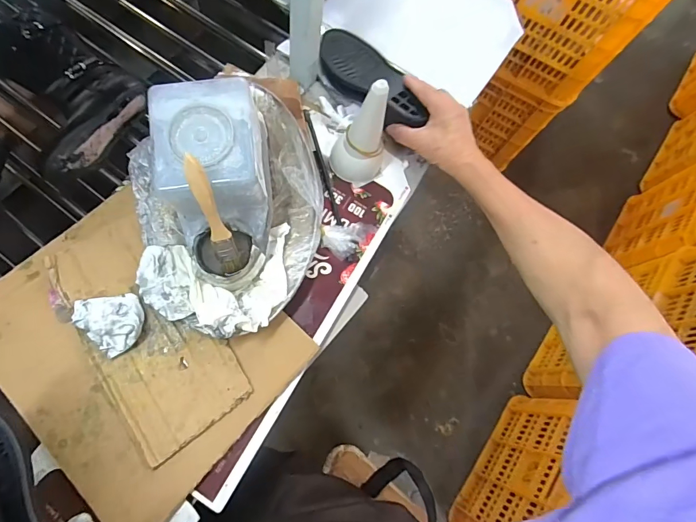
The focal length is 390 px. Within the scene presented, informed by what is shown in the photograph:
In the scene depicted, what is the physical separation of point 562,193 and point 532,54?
2.335 feet

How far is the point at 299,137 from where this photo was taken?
1.624ft

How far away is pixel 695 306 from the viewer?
35.32 inches

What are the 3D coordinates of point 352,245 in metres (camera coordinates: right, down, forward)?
(0.002, -0.020, 0.476)

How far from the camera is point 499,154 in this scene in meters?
1.440

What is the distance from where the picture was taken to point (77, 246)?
0.425 meters

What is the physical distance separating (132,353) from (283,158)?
288 mm

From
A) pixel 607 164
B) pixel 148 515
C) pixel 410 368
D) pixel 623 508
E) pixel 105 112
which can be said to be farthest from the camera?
pixel 607 164

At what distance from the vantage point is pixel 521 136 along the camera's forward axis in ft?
4.317

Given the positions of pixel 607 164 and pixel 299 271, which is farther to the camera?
pixel 607 164

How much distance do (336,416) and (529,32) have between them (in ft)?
3.862

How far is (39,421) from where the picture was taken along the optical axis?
14.77 inches

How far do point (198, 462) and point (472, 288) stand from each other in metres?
1.112

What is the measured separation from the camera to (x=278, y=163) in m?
0.489

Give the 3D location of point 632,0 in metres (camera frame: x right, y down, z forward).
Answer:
(0.602, -0.562, 0.888)

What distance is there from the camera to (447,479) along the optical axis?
1178 mm

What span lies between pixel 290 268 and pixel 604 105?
154.0 cm

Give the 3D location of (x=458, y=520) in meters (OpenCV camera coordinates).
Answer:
(0.280, 0.677, 1.119)

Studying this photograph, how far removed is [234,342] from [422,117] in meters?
0.364

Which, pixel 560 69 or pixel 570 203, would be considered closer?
pixel 560 69

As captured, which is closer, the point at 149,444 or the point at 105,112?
the point at 149,444

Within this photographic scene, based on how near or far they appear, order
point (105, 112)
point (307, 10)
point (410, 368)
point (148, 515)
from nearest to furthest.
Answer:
1. point (148, 515)
2. point (307, 10)
3. point (105, 112)
4. point (410, 368)

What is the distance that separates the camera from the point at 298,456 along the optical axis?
118.0cm
